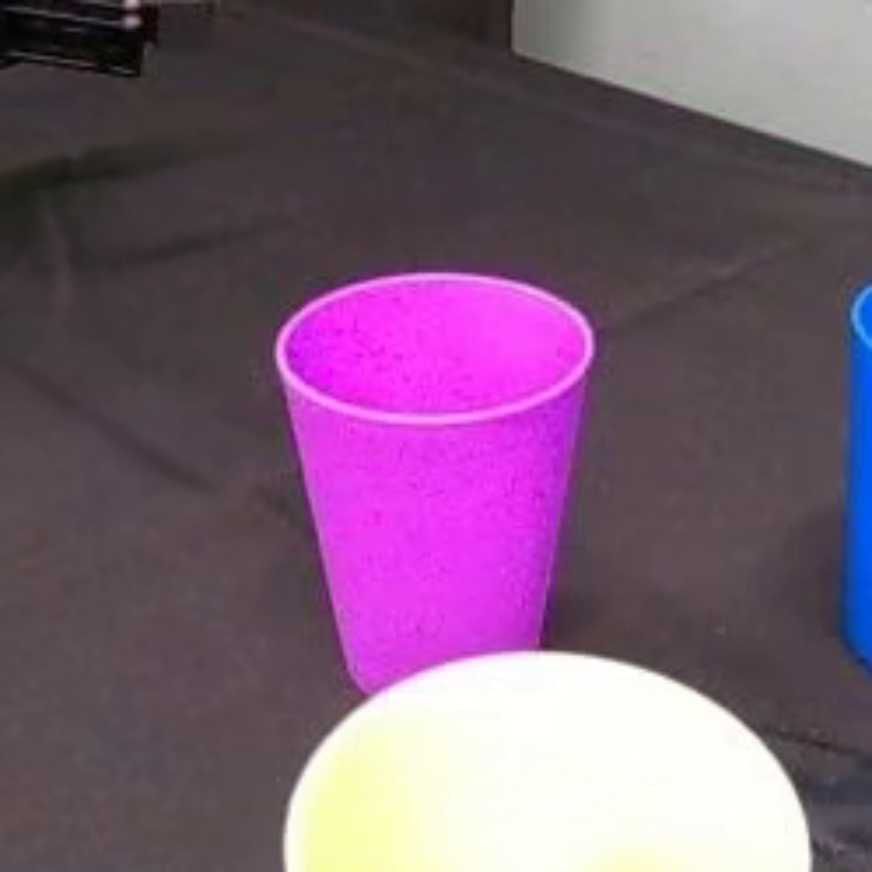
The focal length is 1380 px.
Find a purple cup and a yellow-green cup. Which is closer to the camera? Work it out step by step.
Purple cup: at (432, 383), depth: about 31.3 cm
Yellow-green cup: at (551, 856), depth: about 20.0 cm
Comparison: 20.0 < 31.3
Closer to the camera: yellow-green cup
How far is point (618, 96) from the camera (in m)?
0.660
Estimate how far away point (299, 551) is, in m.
0.358
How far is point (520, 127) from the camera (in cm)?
62.8
